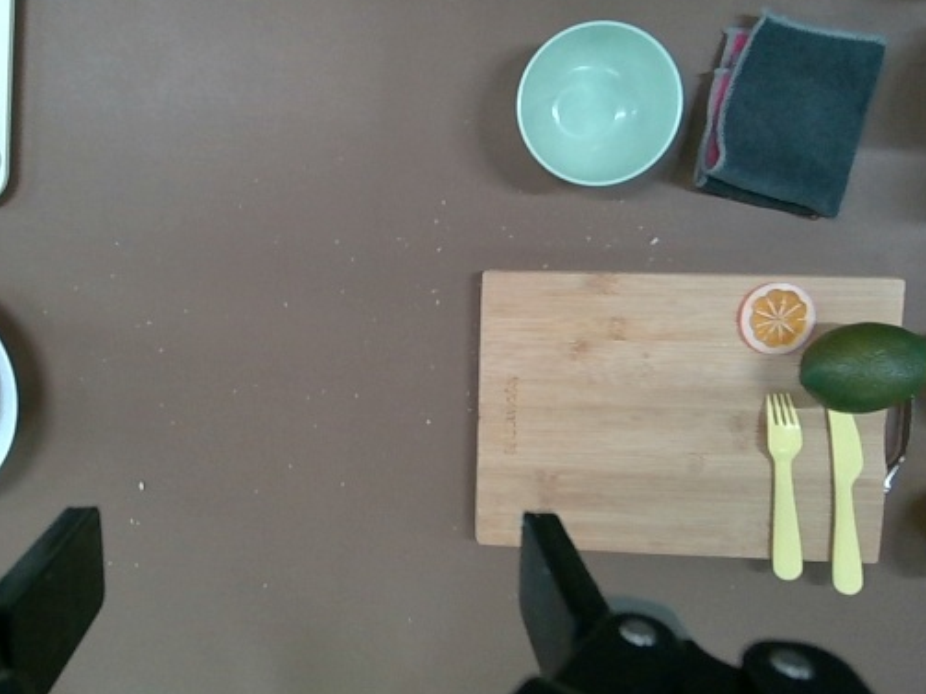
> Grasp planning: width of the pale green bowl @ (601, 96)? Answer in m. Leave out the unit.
0.12
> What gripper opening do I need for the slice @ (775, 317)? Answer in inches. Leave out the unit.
2
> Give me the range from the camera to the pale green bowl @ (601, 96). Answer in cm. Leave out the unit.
56
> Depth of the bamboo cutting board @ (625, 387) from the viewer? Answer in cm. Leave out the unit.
58
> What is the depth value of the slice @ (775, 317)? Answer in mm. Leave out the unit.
563
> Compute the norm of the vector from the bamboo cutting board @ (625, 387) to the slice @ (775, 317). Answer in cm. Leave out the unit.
13
